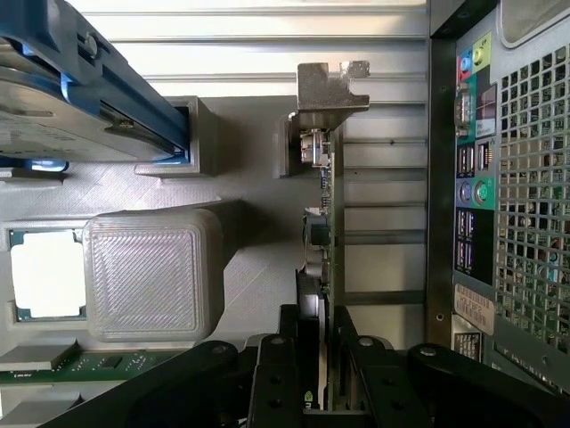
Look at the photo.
Checking: how far is the surface at (395,297) from the surface at (22,168), in centimeters? Just the number.
23
What's the distance to the surface at (395,297) from the camera position, in centimeters? Just the number.
23
What's the distance from my viewpoint to the surface at (199,70), in centimeters? Just the number.
22
Which one's nearer, the surface at (22,168) or the surface at (91,270)?
surface at (91,270)
camera distance: the surface at (18,318) less than the surface at (166,220)? True or false?
false
Depth to the surface at (175,394), please. I need it in centimeters. Just the number.
9
how far between the surface at (175,394) and the surface at (166,220)
I need it in centimeters. Just the number.
4
